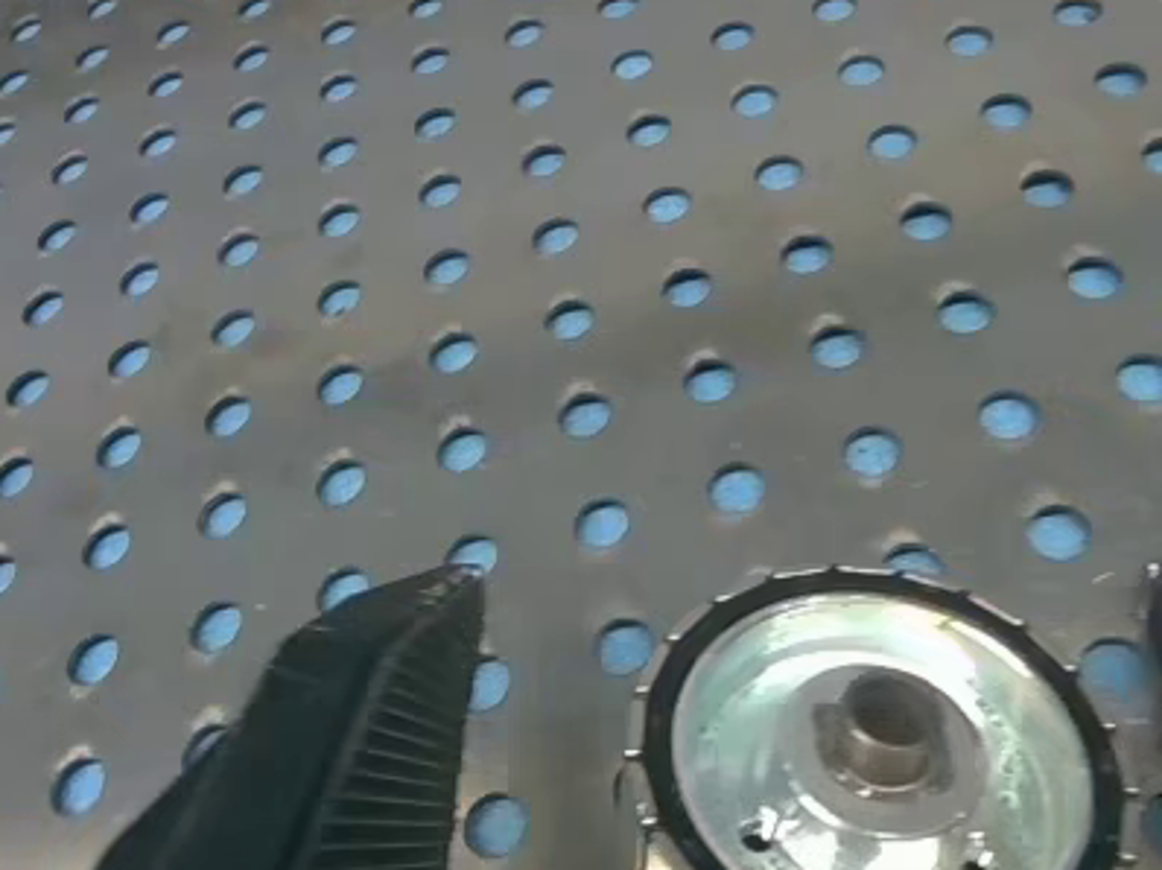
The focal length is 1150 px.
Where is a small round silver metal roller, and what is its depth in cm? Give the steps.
Pixel: (874, 792)
Edge pixels: (636, 857), (1122, 819)
Size in the image = sqrt((1122 - 636)^2 + (857 - 819)^2) = 487 px
Actual size: about 3.8 cm
Distance from the camera = focal length * actual size / size in the image = 1150 * 3.8 / 487 = 9.0 cm
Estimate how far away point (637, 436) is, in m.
0.14
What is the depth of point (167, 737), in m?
0.13
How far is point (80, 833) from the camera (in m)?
0.13
